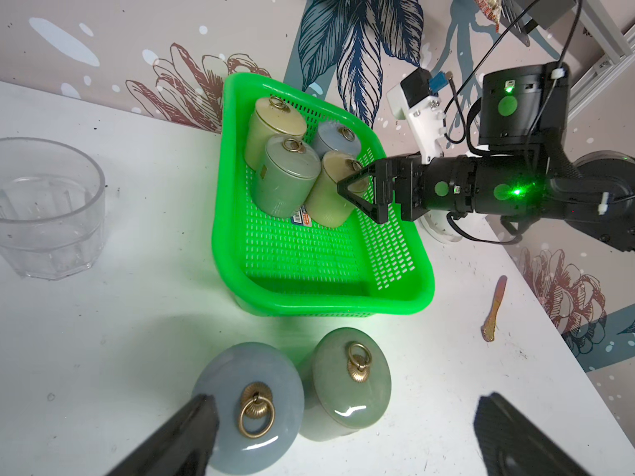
the grey canister @ x=284, y=180 distance (gripper tips) - 12.3 in
the blue-grey glazed cylindrical canister @ x=251, y=380 horizontal offset from tool tip - Left by 2.7 in
viewer distance to the blue-grey glazed cylindrical canister @ x=251, y=380 - 7.9 in
the bright green perforated plastic basket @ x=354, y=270 sideways distance from gripper - Right by 0.4 in
tool tip to the bright green perforated plastic basket along axis - 12.3 in
